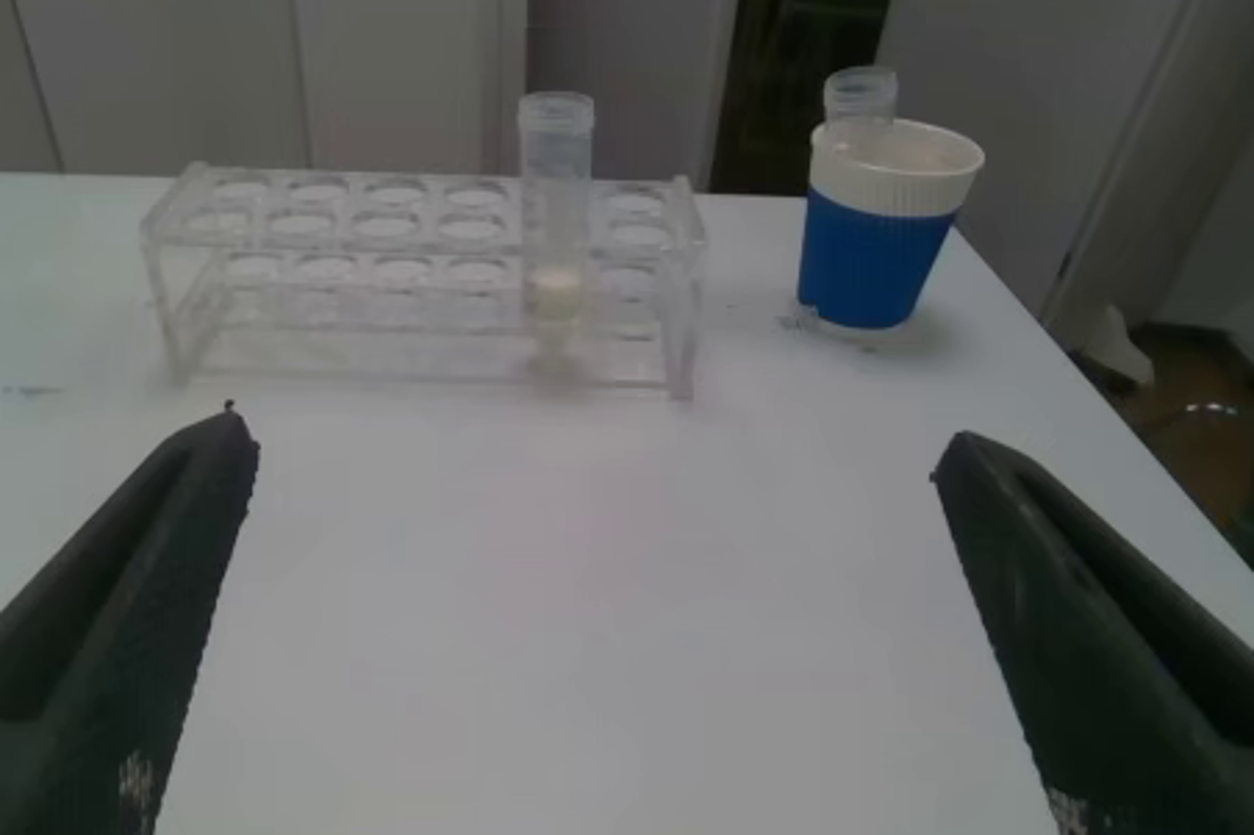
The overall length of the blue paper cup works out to 101 mm.
